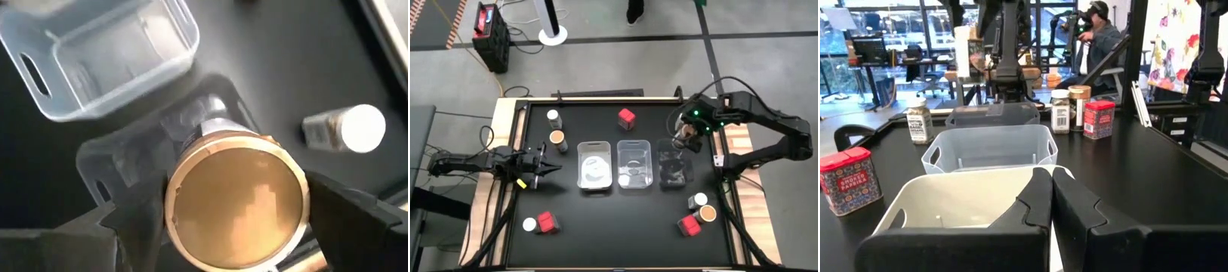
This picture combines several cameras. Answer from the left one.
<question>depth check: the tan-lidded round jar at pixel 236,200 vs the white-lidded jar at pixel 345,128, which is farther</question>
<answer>white-lidded jar</answer>
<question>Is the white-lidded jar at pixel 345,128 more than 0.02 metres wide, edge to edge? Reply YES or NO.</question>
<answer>YES</answer>
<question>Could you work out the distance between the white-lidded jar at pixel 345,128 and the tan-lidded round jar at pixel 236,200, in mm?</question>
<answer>200</answer>
